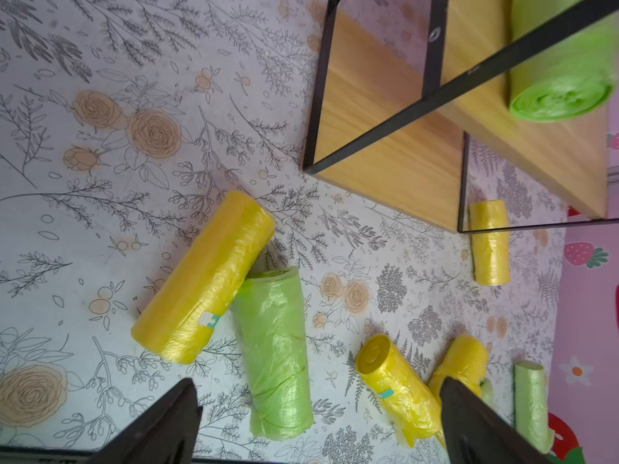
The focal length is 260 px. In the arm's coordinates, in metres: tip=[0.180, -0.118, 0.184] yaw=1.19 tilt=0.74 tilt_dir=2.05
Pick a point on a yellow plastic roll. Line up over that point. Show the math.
Yellow plastic roll: at (174, 326)
Spot straight below the gripper: (232, 312)
Gap right in the image ≈ -0.045 m
Gap up in the image ≈ -0.001 m
Image right, in the arm's axes = (cos(yaw), sin(yaw)) = (cos(1.19), sin(1.19)) = (0.372, 0.928)
Image up, in the arm's axes = (-sin(yaw), cos(yaw)) = (-0.928, 0.372)
Move = gap right × image right + gap up × image up = -0.045 × (0.372, 0.928) + (-0.001) × (-0.928, 0.372) = (-0.016, -0.042) m
Target = tip + move = (0.180, -0.118) + (-0.016, -0.042) = (0.164, -0.160) m
Distance to move = √((-0.016)² + (-0.042)²) = 0.045 m
Lined up already (within 0.02 m)? 0.045 ≥ 0.02, so no
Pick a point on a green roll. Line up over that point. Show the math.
Green roll: at (269, 302)
Spot straight below the gripper: (232, 312)
Gap right in the image ≈ 0.025 m
Gap up in the image ≈ 0.010 m
Image right, in the arm's axes = (cos(yaw), sin(yaw)) = (cos(1.19), sin(1.19)) = (0.372, 0.928)
Image up, in the arm's axes = (-sin(yaw), cos(yaw)) = (-0.928, 0.372)
Move = gap right × image right + gap up × image up = 0.025 × (0.372, 0.928) + 0.010 × (-0.928, 0.372) = (0.000, 0.027) m
Target = tip + move = (0.180, -0.118) + (0.000, 0.027) = (0.180, -0.091) m
Distance to move = √(0.000² + 0.027²) = 0.027 m
Lined up already (within 0.02 m)? 0.027 ≥ 0.02, so no
